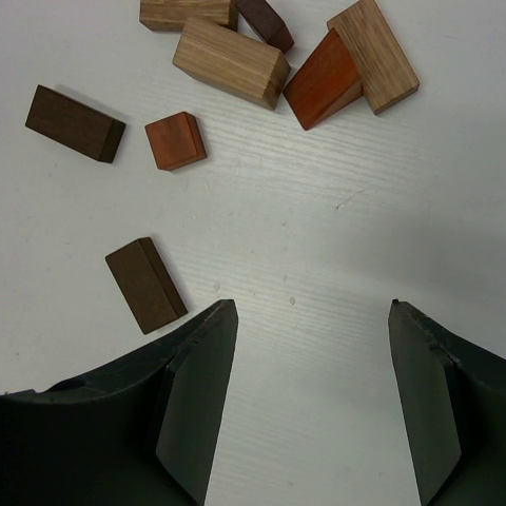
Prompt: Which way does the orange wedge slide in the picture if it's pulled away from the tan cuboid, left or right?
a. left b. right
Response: b

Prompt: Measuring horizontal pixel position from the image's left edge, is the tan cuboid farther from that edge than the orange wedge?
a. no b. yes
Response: a

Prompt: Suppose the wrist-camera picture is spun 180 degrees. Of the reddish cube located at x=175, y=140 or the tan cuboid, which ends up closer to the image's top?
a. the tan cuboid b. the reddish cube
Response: b

